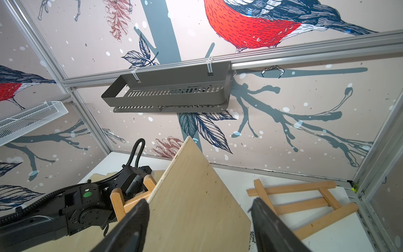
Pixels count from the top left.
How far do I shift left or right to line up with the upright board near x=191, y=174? That's 1.9 centimeters to the left.
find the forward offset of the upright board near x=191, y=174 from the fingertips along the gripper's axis 13.9 centimeters along the approach axis.
